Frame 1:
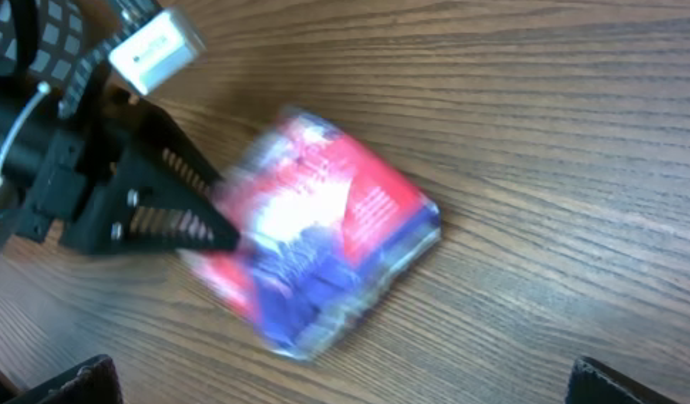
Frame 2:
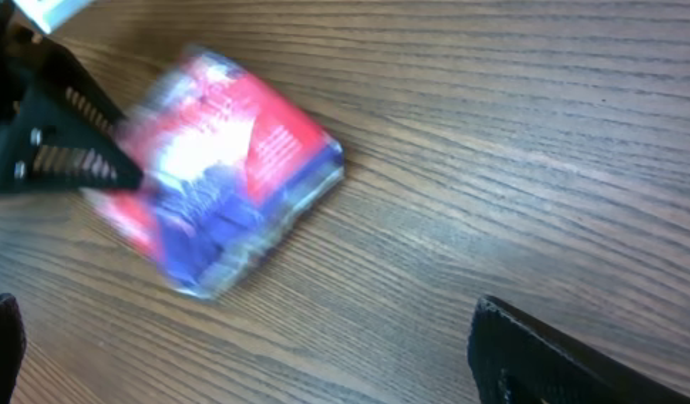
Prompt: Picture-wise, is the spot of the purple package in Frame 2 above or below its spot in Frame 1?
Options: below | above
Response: above

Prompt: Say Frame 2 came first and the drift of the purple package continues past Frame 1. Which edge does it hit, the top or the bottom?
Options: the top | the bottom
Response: the bottom

